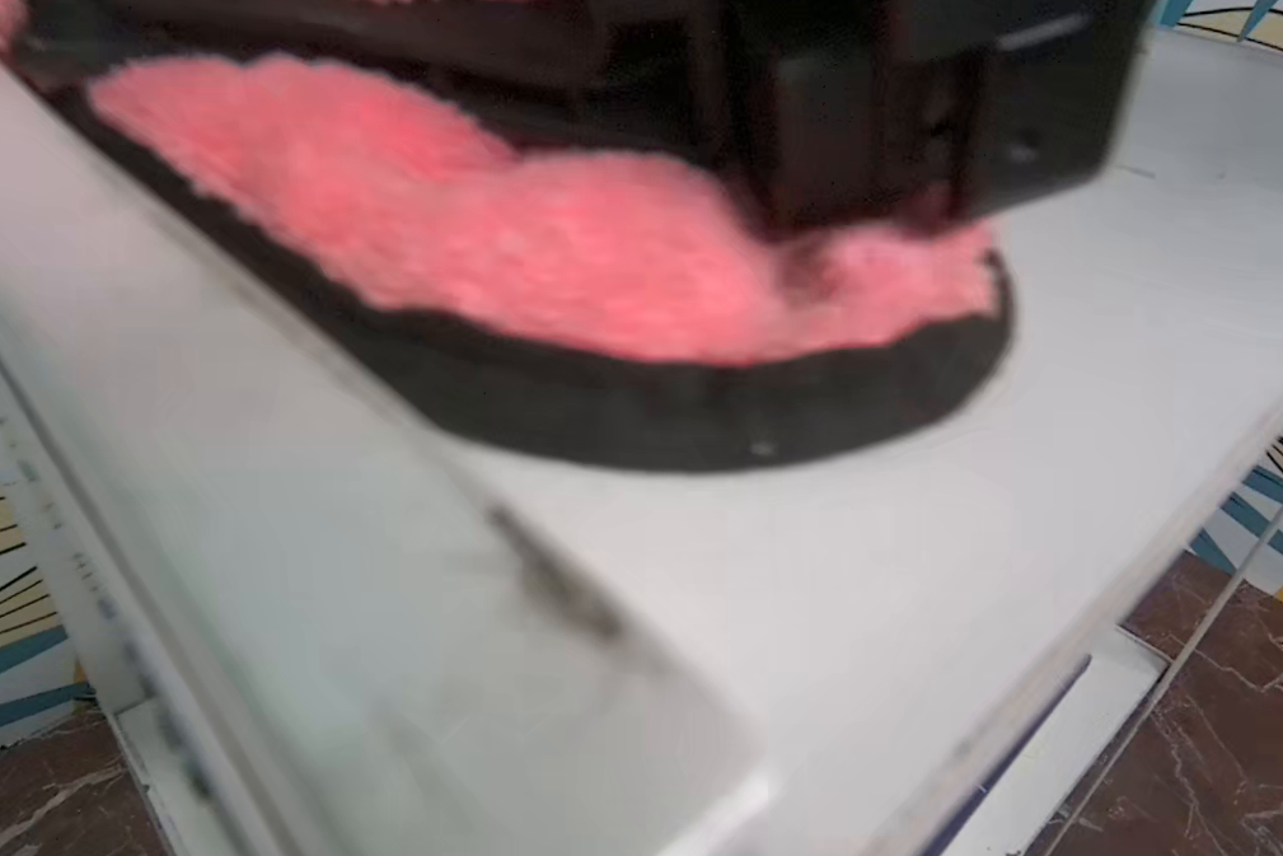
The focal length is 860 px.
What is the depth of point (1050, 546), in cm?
6.7
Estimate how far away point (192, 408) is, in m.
0.068
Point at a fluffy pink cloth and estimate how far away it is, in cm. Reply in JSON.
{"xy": [603, 253], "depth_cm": 7.1}
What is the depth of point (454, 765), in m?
0.048
